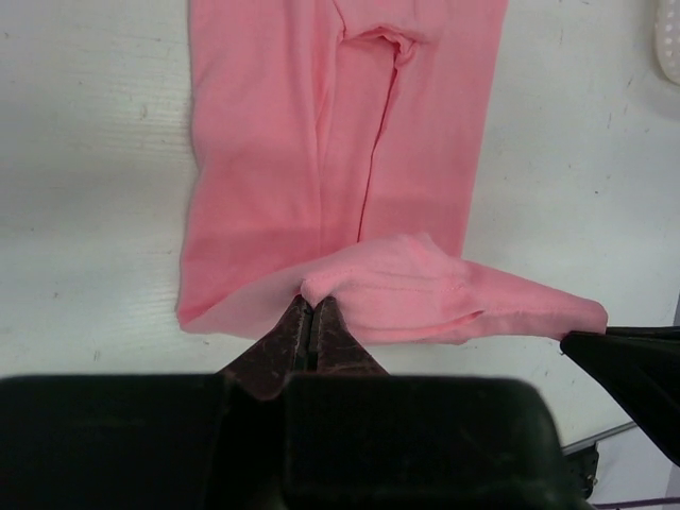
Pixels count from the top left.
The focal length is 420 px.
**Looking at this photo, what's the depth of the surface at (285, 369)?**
84 millimeters

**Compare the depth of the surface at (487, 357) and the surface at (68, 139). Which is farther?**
The surface at (487, 357)

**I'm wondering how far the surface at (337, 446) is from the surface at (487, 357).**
410 millimeters

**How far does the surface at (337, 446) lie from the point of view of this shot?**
31 millimeters

